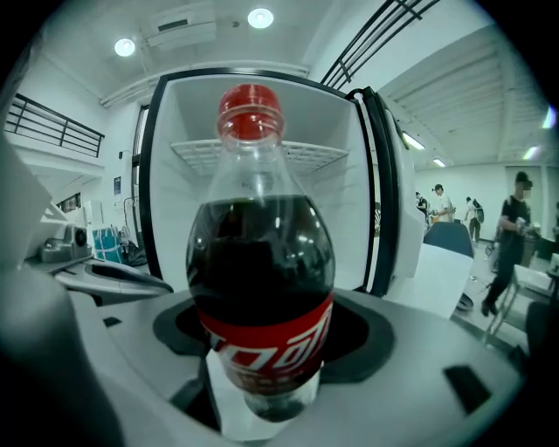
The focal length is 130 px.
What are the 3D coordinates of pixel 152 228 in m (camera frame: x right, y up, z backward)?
(-0.166, -0.007, -0.143)

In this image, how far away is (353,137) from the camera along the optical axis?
0.781 ft

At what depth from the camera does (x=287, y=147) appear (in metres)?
0.237

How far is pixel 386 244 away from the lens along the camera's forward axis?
0.722ft

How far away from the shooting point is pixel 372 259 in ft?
0.809

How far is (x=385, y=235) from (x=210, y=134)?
45.4cm

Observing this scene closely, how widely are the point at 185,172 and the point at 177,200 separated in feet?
0.250

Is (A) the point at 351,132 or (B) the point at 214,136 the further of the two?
(B) the point at 214,136

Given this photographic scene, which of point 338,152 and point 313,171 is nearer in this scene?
point 338,152

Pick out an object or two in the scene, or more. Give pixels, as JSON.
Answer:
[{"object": "plastic drink bottle", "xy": [262, 288]}, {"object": "red cap", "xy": [251, 108]}, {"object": "white wire shelf", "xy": [301, 155]}, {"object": "red label", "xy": [267, 337]}]

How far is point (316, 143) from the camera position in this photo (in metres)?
0.352

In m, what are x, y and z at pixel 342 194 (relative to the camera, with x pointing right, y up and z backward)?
(0.168, 0.071, -0.299)

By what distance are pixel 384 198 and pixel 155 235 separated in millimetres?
392

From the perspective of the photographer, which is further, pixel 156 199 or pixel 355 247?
pixel 355 247

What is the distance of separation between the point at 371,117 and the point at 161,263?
0.463 metres

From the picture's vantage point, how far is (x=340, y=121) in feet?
0.835

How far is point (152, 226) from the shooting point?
0.143m

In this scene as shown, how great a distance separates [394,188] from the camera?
19.8 centimetres
